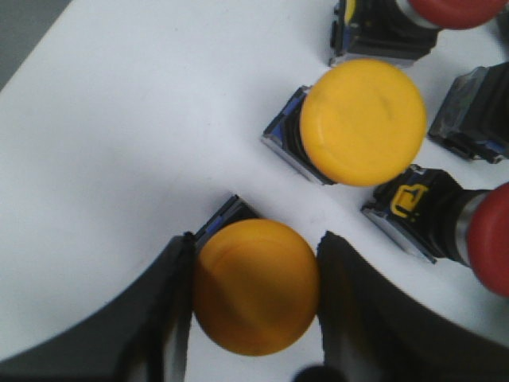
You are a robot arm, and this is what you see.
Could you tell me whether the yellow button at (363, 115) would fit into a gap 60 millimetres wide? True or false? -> True.
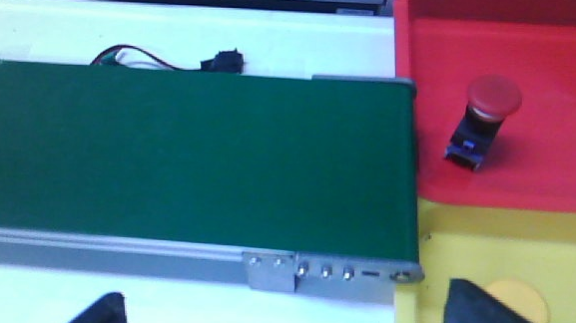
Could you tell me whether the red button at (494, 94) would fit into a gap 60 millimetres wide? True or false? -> True.
